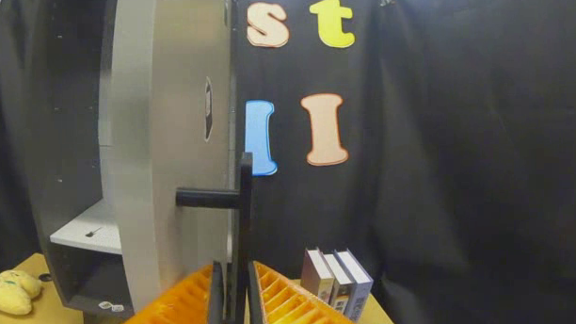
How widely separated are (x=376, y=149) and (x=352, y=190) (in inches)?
7.14

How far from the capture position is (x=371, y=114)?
1.03 metres

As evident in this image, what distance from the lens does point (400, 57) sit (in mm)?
977

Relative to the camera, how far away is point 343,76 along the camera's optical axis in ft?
3.29

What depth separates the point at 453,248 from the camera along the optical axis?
82.4 cm

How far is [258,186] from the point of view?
98.0 centimetres

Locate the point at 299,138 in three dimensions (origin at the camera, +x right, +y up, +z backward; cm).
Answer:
(3.9, 8.4, -99.2)

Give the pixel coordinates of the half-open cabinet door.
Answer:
(170, 93)

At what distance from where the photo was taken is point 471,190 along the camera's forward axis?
31.27 inches

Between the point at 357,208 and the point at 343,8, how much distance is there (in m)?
0.81

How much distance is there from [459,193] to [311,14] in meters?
0.83

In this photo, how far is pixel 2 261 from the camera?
0.73 meters

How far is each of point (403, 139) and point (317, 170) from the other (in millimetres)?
314

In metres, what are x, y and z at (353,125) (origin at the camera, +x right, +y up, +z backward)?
(0.224, 0.136, -1.025)

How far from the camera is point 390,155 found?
3.356ft
